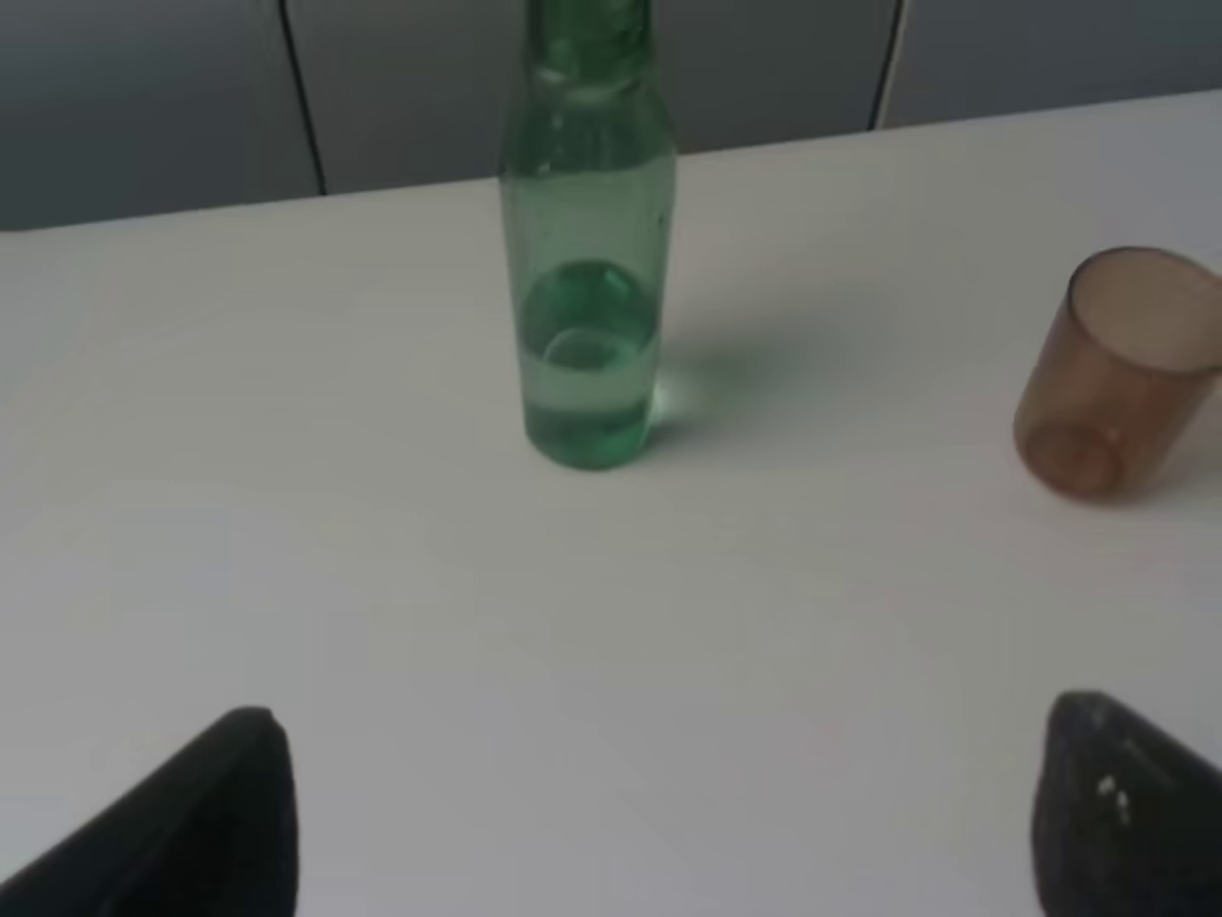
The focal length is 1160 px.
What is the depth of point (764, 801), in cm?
43.3
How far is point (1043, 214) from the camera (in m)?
0.636
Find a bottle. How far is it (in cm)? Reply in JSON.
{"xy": [587, 268], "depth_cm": 43.2}
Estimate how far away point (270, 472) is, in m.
0.518
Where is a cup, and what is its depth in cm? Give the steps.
Pixel: (1117, 373)
Endpoints: (1075, 498), (1177, 255)
Apparent span = √((1177 − 1075)² + (498 − 255)²) = 264 px
True span ≈ 11.0 cm
Depth = focal length × true span ÷ apparent span = 1160 × 11.0 ÷ 264 = 48.3 cm
